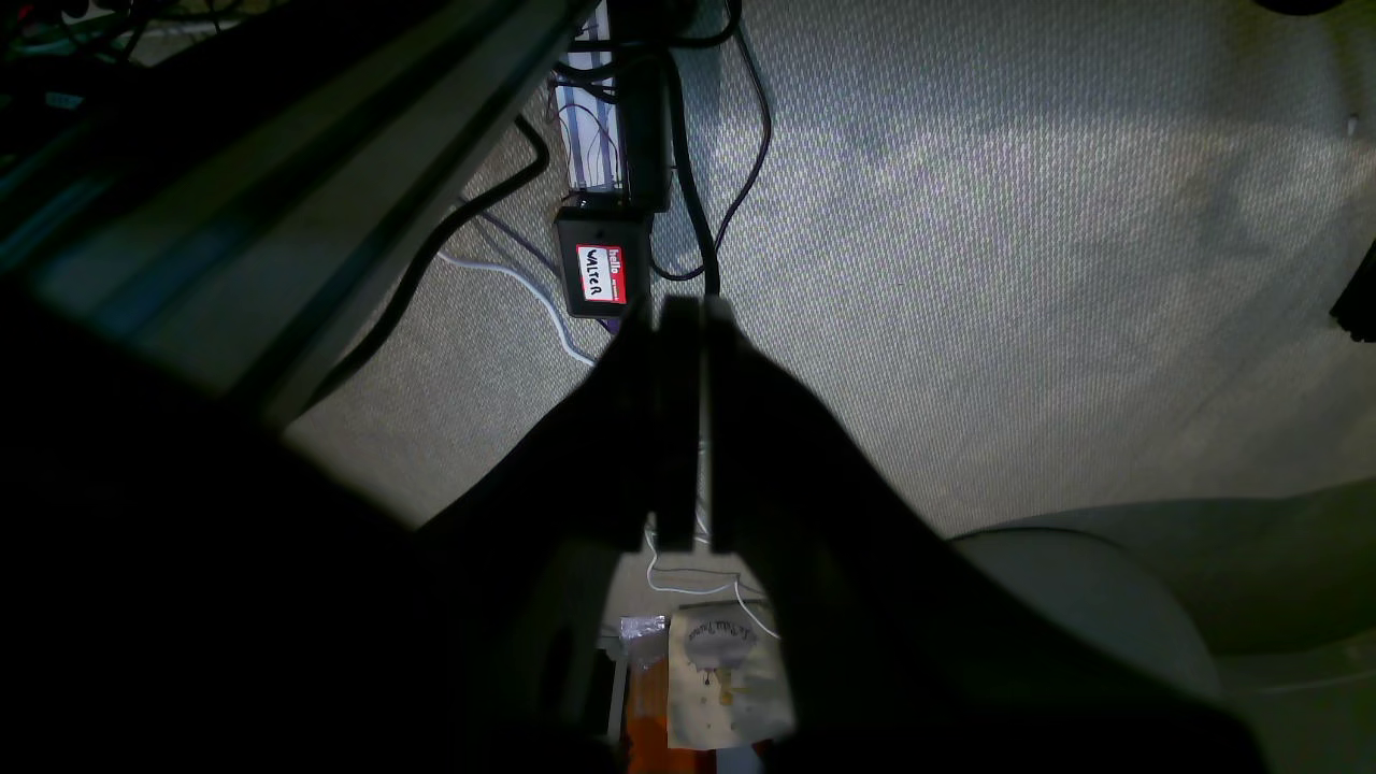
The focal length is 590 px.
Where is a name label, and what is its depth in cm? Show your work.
Location: (601, 275)
Endpoints: (601, 245), (602, 302)
Size in the image = sqrt((602 - 601)^2 + (302 - 245)^2) = 57 px
Real size ≈ 6.8 cm
Distance from the camera = focal length * real size / size in the image = 590 * 6.8 / 57 = 70.4 cm
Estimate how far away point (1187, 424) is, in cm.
87.3
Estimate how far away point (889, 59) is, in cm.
56.4
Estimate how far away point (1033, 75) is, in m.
0.566
